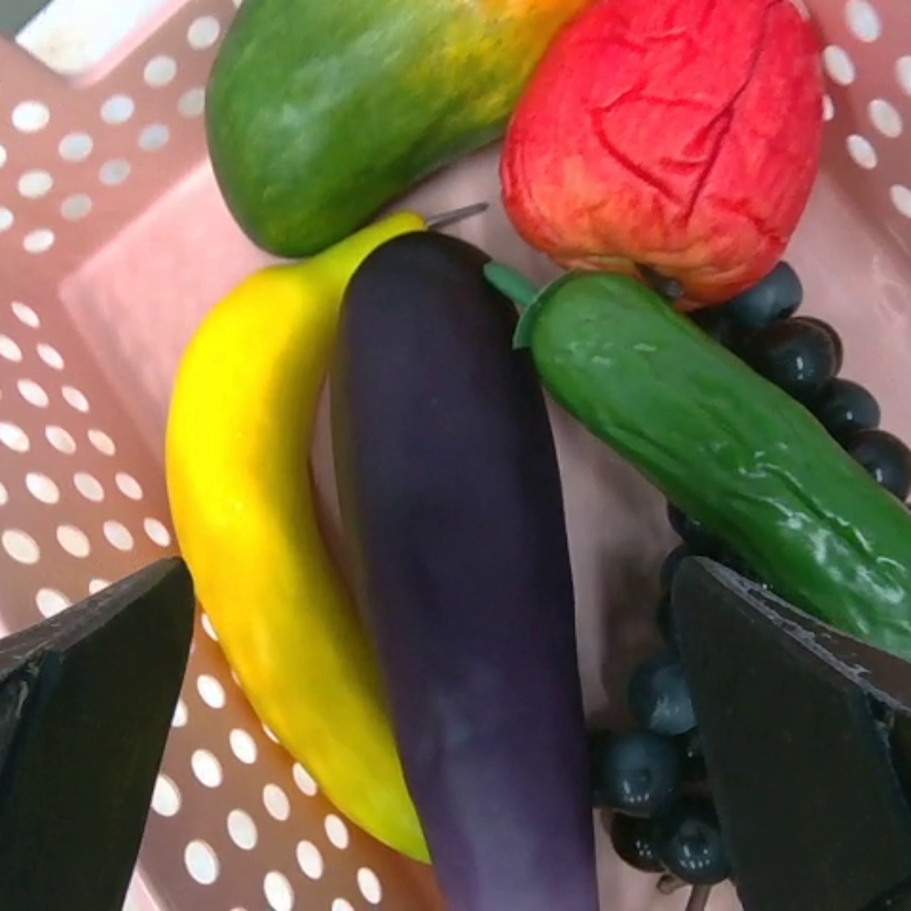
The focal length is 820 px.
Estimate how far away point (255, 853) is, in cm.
17.1
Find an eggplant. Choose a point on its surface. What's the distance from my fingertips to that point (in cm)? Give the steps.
Where the fingertips would meet: pixel (432, 574), depth ~ 14.9 cm
Eggplant: pixel (456, 551), depth ~ 17.2 cm
Ahead = object depth - fingertip depth = 17.2 - 14.9 = 2.3 cm
Right of the fingertips ~ 0.4 cm
Down from the fingertips ~ -0.2 cm
Distance = sqrt(ahead**2 + right**2 + down**2) = sqrt(2.3**2 + 0.4**2 + (-0.2)**2) = 2.3 cm
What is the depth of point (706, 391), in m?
0.157
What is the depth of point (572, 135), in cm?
15.7
